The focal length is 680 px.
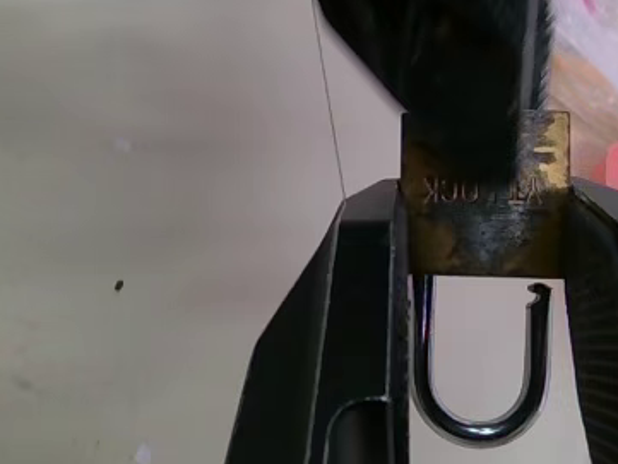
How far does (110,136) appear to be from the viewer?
223 mm

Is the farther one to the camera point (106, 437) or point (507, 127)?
point (106, 437)

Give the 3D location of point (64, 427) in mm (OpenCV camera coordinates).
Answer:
(-64, 51, 189)

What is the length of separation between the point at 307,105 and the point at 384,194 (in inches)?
8.39

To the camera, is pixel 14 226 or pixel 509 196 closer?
pixel 509 196

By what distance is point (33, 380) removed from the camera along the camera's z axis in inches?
7.39

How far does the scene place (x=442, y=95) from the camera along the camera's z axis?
87mm

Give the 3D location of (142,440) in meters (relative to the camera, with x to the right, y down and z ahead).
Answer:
(-0.047, 0.059, 0.203)

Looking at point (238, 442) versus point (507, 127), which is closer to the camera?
point (238, 442)

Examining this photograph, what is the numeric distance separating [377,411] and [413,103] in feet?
0.145

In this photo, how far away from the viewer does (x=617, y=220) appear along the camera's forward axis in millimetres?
75

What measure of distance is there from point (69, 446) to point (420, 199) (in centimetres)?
13.6

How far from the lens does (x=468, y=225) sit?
94 mm

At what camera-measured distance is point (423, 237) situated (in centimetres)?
9.5

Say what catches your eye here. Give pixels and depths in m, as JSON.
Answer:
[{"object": "brass padlock", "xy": [485, 213], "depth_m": 0.094}, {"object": "silver shackle", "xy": [480, 430], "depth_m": 0.103}]

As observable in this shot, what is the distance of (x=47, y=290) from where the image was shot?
197 mm

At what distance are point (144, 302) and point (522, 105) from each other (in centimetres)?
15.5

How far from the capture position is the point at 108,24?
235 millimetres
